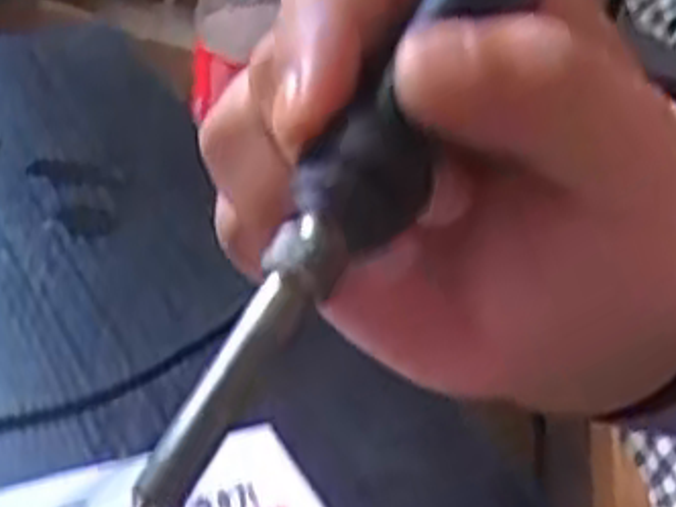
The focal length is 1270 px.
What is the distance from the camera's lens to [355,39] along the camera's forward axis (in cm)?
22.0

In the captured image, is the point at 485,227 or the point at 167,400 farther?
the point at 167,400

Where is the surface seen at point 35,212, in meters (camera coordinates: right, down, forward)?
(-0.116, -0.015, 0.483)

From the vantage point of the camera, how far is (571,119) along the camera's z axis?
0.727 feet

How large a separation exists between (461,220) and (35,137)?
321mm

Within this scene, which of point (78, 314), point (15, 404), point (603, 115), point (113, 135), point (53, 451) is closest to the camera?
point (603, 115)

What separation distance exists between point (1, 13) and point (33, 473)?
77.8 cm

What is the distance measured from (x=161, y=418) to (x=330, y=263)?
18.3 centimetres

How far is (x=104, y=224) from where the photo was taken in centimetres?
48.6

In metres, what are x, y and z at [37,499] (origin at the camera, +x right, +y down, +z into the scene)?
(-0.083, 0.068, 0.352)

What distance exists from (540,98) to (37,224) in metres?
0.30

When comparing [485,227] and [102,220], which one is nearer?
[485,227]

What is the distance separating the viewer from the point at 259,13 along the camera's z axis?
84.5 centimetres

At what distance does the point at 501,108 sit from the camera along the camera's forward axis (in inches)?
8.41

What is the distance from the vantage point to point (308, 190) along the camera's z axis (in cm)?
21.3

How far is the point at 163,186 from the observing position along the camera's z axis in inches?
20.05

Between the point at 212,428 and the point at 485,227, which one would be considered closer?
the point at 212,428

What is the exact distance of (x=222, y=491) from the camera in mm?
358

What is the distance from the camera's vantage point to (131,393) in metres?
0.38

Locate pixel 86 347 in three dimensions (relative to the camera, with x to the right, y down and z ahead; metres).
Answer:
(-0.083, 0.031, 0.420)

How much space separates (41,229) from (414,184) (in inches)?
11.20

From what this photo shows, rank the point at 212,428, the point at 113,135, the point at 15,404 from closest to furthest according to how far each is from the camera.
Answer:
the point at 212,428 → the point at 15,404 → the point at 113,135

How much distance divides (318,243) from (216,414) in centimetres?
3.3
